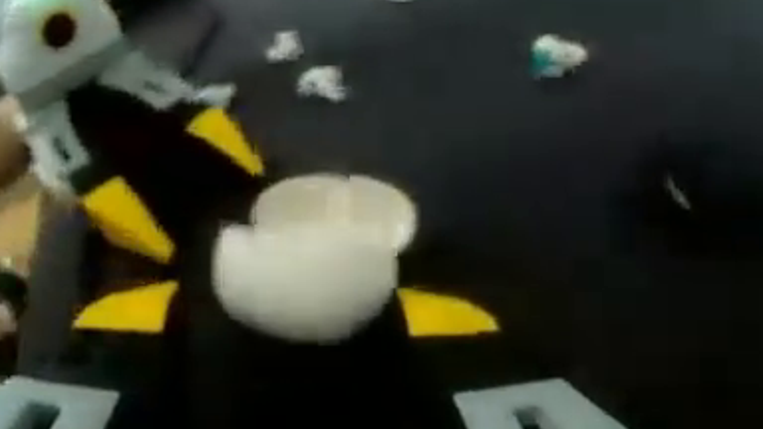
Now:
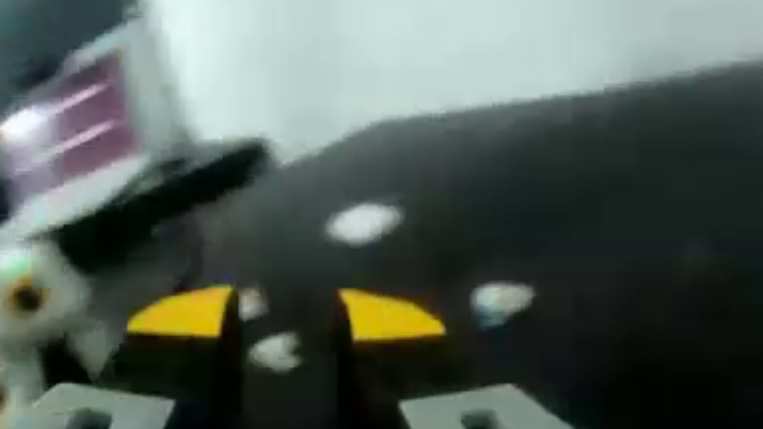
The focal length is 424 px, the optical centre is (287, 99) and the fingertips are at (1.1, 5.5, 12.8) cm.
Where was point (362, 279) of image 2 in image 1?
[406, 29]
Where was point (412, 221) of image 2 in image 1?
out of view
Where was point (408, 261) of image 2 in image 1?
[453, 15]
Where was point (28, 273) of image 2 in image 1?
[54, 3]
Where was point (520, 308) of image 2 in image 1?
[575, 64]
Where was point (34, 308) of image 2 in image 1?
[63, 44]
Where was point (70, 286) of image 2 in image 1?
[101, 18]
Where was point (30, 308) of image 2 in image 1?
[59, 44]
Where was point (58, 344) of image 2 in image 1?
[88, 85]
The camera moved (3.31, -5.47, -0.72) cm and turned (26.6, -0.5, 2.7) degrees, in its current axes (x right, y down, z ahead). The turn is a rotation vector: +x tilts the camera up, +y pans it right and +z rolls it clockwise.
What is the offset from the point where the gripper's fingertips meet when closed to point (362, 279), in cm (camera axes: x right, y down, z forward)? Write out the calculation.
In image 1: (406, 29)
Lens distortion: too large to triangulate
Estimated depth ≈ 30.0 cm
Right of the camera ≈ 5.8 cm
Down from the camera ≈ 13.7 cm
From the fingertips = (right, down, depth) − fingertips = (5.8, 13.7, 30.0) − (1.1, 5.5, 12.8) = (4.7, 8.2, 17.2) cm
Between the fingers? no
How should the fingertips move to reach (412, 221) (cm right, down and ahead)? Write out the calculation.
In image 1: out of view, so can't triangulate
Estimated depth ≈ 36.3 cm
Right of the camera ≈ 11.4 cm
Down from the camera ≈ 11.1 cm
From the fingertips = (right, down, depth) − fingertips = (11.4, 11.1, 36.3) − (1.1, 5.5, 12.8) = (10.3, 5.6, 23.5) cm
Between the fingers? no
